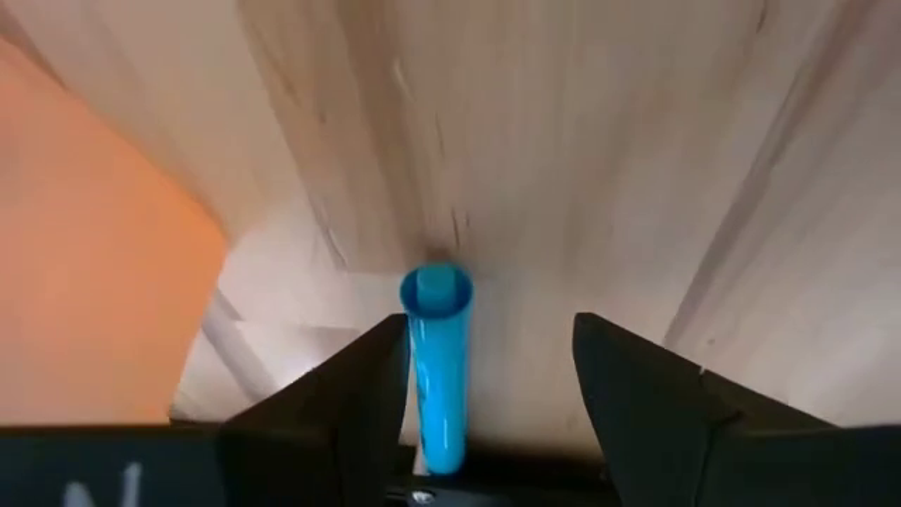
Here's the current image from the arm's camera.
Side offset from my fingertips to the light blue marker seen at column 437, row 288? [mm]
left by 14
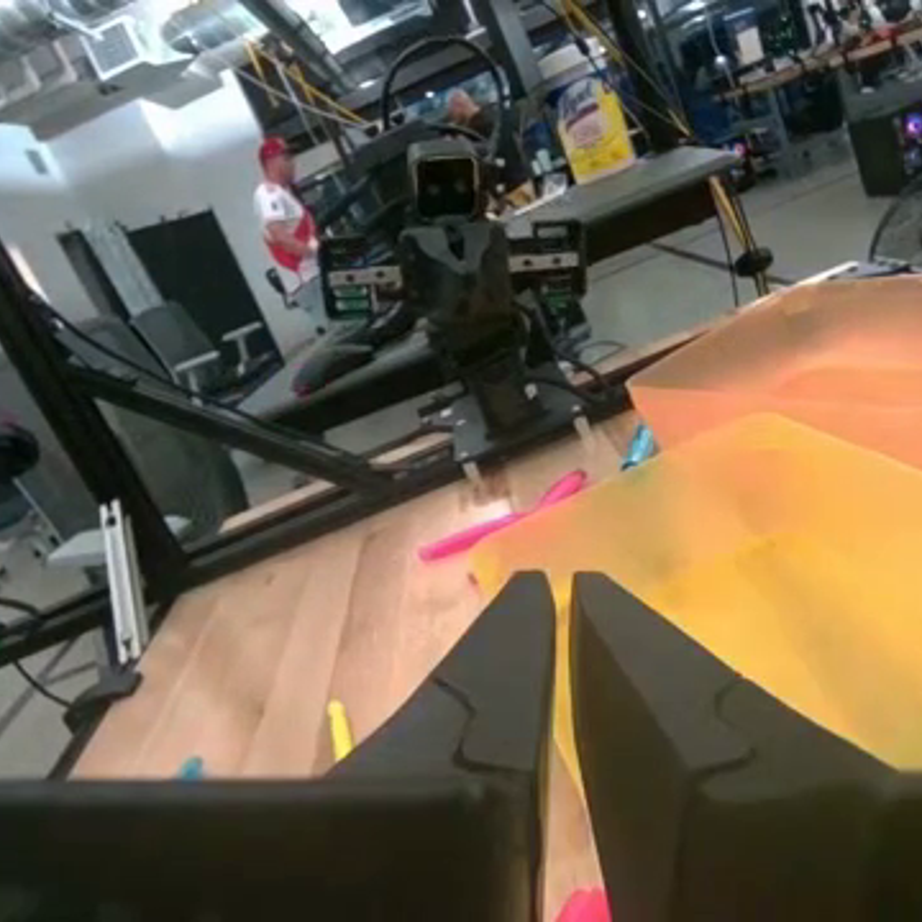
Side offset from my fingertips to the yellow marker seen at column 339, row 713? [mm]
left by 94
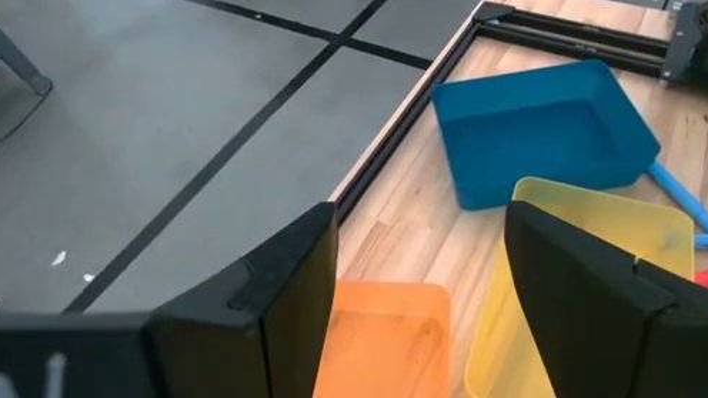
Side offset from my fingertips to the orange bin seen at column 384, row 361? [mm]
left by 10
